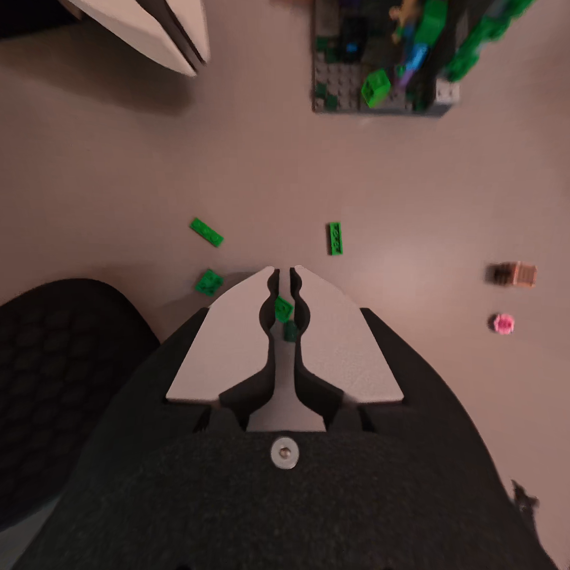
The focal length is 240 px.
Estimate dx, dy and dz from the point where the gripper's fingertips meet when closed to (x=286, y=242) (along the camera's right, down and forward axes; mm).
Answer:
(1, -23, 33)

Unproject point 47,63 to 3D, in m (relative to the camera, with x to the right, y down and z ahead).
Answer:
(-0.165, -0.154, 0.166)

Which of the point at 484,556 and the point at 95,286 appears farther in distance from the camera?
the point at 95,286

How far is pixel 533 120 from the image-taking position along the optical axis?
7.17 inches

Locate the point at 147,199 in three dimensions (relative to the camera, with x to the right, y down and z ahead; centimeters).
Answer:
(-9.9, -6.1, 17.2)

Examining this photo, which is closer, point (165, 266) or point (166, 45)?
point (166, 45)

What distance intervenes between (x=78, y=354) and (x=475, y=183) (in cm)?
30.5

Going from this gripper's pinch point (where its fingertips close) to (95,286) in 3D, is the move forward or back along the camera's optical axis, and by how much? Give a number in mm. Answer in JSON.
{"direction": "forward", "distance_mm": 19}

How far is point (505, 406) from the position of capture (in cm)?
18.7

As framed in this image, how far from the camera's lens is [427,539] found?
39 millimetres

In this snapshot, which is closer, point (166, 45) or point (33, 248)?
point (166, 45)

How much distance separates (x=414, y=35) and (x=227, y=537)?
230 millimetres

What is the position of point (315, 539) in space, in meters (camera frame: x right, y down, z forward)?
(0.005, 0.042, 0.039)

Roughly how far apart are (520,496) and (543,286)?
168 mm

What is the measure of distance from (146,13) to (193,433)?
0.178 m

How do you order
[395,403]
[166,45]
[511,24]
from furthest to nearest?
[511,24] > [166,45] > [395,403]

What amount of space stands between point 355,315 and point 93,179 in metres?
0.201

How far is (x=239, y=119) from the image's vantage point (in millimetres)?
173

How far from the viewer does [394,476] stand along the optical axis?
46 millimetres

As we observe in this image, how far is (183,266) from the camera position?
0.175m

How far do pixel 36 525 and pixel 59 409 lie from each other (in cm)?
10.2

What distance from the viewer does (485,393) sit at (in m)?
0.186

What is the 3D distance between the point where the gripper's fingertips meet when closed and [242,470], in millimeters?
107

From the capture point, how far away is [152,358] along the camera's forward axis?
0.245 feet

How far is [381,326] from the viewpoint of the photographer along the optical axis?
0.285 feet

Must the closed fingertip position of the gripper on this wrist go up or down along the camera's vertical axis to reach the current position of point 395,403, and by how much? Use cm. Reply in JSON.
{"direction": "down", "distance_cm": 4.0}

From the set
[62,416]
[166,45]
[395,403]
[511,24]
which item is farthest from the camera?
[511,24]
